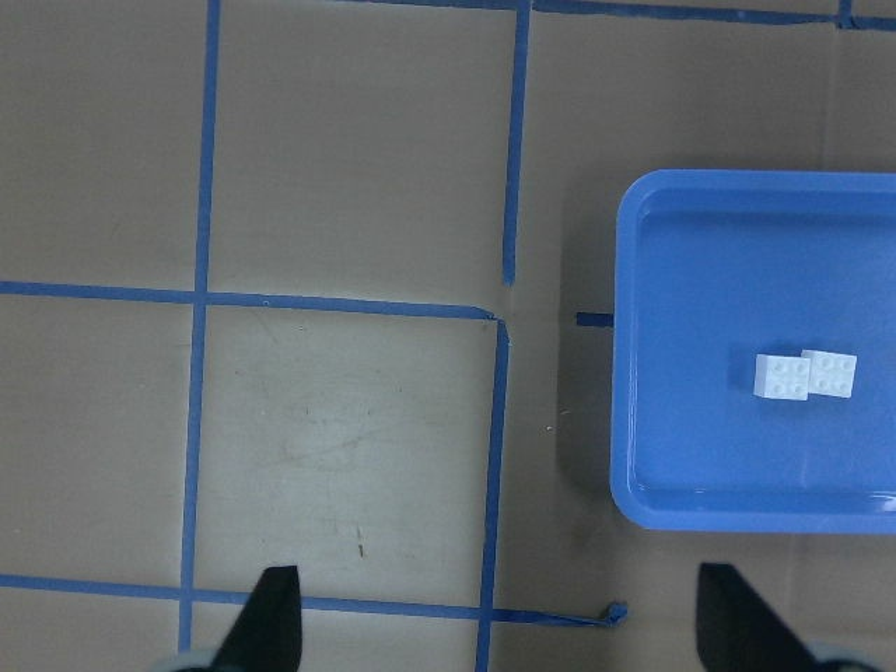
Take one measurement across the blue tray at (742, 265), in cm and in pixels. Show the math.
Physical span ≈ 26.4 cm
Edges: (752, 529), (757, 172)
Apparent span = √((757 - 752)² + (529 - 172)²) = 357 px
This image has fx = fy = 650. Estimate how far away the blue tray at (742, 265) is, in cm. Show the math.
Depth = focal length × physical span / apparent span = 650 × 26.4 / 357 = 48.1 cm
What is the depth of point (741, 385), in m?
0.51
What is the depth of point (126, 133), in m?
0.51
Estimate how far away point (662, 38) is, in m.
0.50
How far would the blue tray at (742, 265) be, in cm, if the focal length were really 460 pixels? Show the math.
Depth = focal length × physical span / apparent span = 460 × 26.4 / 357 = 34.0 cm
